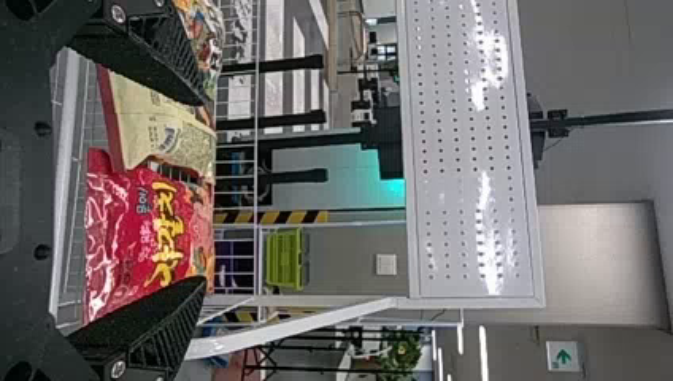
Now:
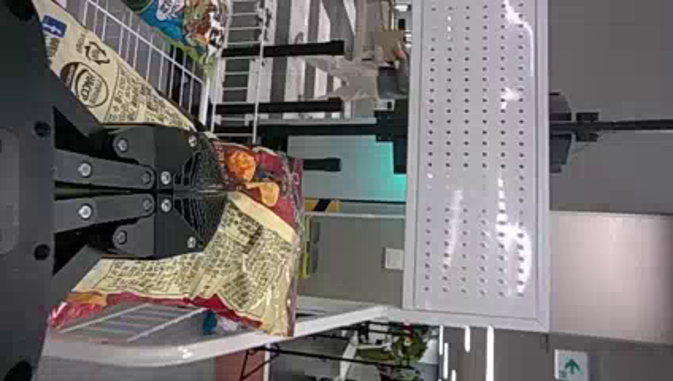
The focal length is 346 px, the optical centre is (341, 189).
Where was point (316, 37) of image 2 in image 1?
[291, 53]
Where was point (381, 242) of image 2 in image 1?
[371, 248]
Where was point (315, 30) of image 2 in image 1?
[290, 47]
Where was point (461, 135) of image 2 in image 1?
[451, 133]
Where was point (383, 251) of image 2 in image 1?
[374, 258]
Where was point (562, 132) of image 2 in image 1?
[536, 130]
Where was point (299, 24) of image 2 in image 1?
[274, 41]
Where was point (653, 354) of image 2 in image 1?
[636, 336]
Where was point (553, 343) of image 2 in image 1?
[543, 336]
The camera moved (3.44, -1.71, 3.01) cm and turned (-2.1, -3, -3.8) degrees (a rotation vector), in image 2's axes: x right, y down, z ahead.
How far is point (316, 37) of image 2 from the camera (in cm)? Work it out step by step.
Match in image 1: (291, 53)
Lens distortion: small
With the camera's turn undone = (291, 53) rotated by (2.1, 3, 3.8) degrees = (318, 36)
Disparity in x = 318 - 316 = 2 px, too small to triangulate
Depth by eye: about 434.4 cm
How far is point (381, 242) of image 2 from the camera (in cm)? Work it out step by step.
Match in image 1: (371, 248)
Lens distortion: small
With the camera's turn undone = (371, 248) rotated by (2.1, 3, 3.8) degrees = (386, 238)
Disparity in x = 386 - 381 = 5 px, too small to triangulate
Depth by eye: about 210.6 cm
